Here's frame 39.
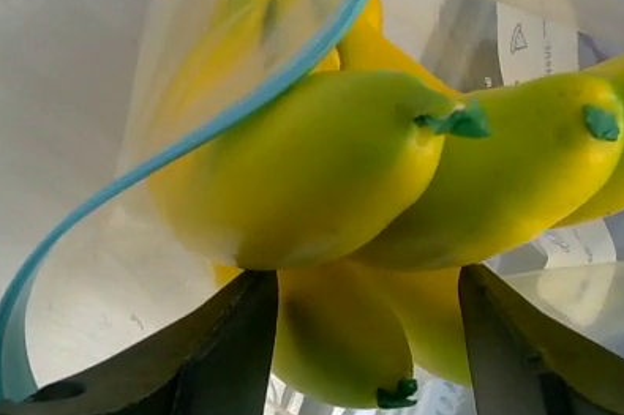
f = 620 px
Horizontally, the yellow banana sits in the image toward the right.
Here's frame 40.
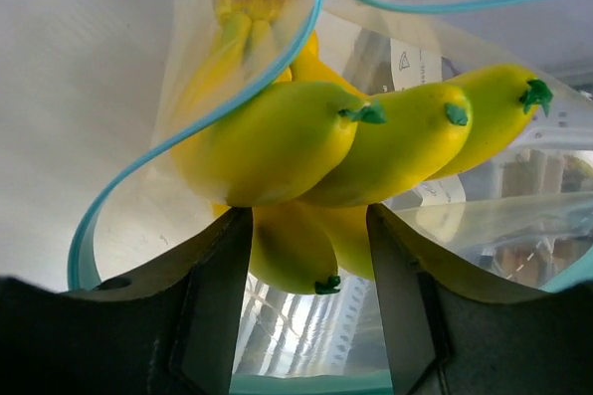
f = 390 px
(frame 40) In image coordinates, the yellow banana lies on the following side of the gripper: right.
